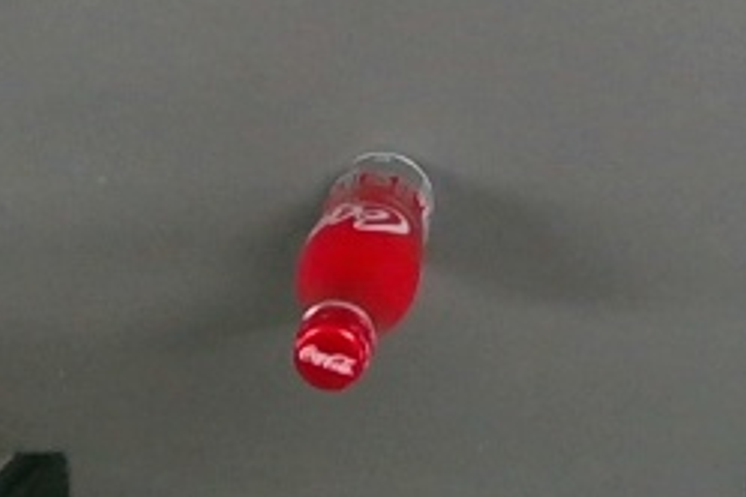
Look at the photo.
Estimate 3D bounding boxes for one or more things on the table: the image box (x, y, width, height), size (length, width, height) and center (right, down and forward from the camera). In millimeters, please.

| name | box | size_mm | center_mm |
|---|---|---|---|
| red soda bottle | [294, 153, 137, 236] | [48, 40, 188] | [-1, -3, 518] |

